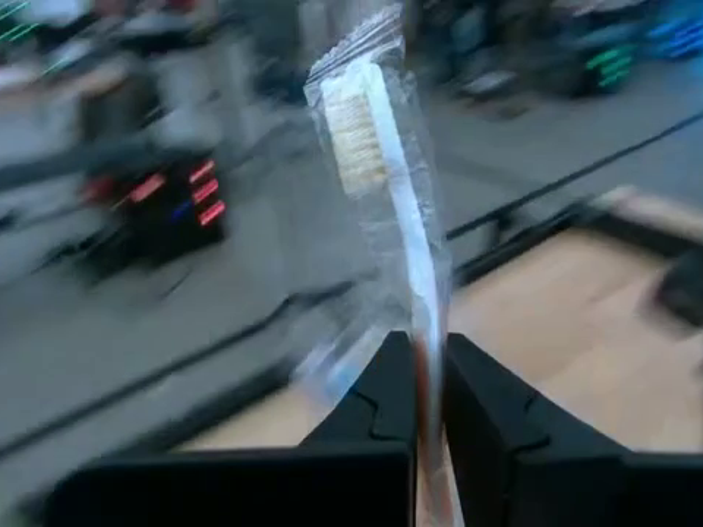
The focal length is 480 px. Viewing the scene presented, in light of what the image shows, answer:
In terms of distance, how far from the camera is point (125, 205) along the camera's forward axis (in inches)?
87.53

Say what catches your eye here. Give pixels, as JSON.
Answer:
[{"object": "crinkly clear-wrapped toothbrush", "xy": [385, 174]}]

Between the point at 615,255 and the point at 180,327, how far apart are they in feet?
5.62

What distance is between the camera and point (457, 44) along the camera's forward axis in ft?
14.29

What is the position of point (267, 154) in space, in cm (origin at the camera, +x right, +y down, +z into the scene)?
(-61.0, -79.6, 353.0)

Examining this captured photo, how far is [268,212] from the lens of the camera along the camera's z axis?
2782 millimetres

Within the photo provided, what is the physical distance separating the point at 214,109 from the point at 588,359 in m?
3.18

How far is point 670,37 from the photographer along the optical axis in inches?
165.80

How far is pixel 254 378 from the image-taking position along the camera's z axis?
44.0 cm

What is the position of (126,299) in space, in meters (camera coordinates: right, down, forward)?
(-0.987, 0.159, 2.158)

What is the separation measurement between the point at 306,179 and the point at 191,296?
1336mm

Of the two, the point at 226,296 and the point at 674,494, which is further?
the point at 226,296

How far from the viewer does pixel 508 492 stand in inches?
2.31

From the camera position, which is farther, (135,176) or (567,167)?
(567,167)

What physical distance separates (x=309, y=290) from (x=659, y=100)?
3.90 metres

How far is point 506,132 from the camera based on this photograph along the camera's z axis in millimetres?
3669

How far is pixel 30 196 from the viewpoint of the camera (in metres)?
2.48

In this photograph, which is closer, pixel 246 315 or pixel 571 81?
pixel 246 315
